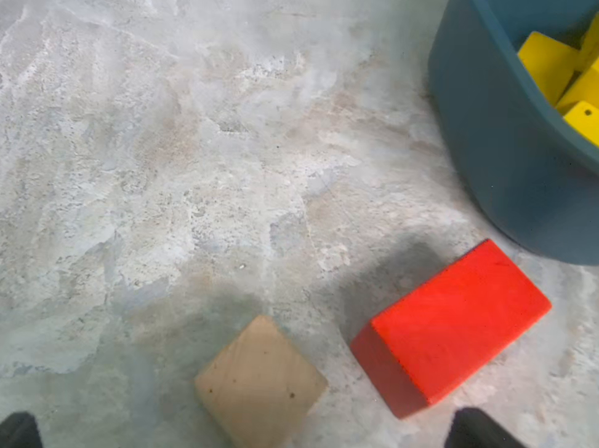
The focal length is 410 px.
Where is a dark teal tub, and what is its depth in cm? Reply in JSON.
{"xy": [492, 119], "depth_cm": 16.1}
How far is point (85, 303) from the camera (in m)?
0.160
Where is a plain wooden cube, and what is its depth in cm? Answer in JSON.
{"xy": [258, 388], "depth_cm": 11.9}
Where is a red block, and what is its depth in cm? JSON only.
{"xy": [450, 324], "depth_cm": 12.9}
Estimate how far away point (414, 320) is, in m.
0.130
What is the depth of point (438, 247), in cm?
17.6
